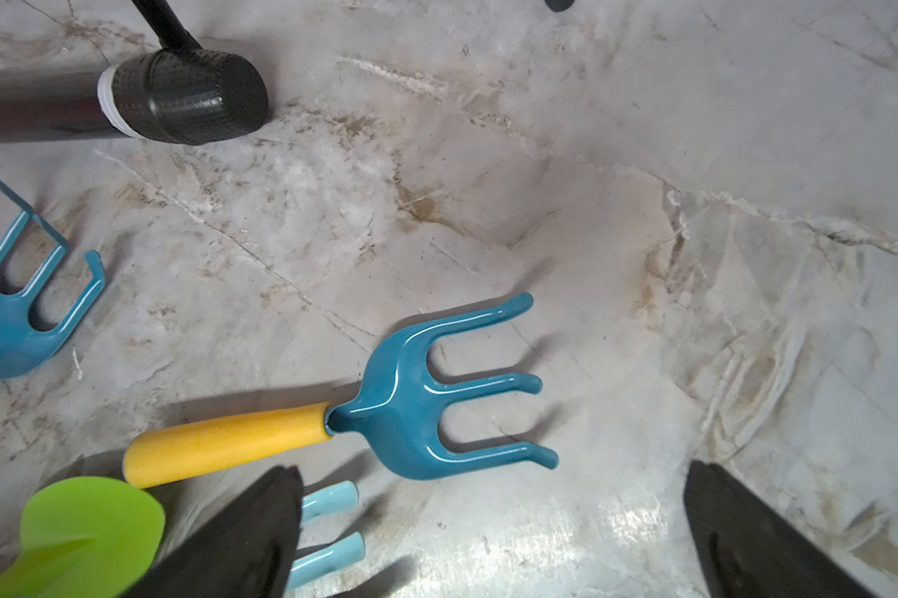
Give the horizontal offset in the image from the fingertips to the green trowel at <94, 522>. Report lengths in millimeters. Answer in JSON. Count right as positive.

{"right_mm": -219}

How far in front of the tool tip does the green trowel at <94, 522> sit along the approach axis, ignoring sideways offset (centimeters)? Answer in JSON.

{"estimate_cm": 7.2}

